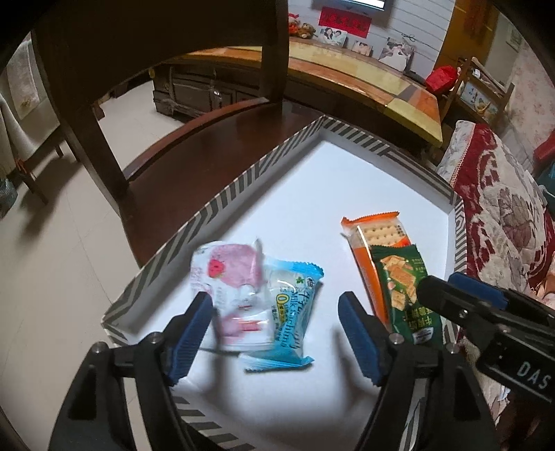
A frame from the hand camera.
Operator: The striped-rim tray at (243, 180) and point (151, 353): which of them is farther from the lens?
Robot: striped-rim tray at (243, 180)
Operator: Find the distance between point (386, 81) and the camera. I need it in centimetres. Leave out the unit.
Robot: 54.9
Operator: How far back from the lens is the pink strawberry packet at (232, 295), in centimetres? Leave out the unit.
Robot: 12.9
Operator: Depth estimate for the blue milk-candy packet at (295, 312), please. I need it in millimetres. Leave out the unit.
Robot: 125
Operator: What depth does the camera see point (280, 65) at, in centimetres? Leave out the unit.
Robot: 27.4
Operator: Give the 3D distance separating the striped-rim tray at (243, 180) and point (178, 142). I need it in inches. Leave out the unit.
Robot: 6.2
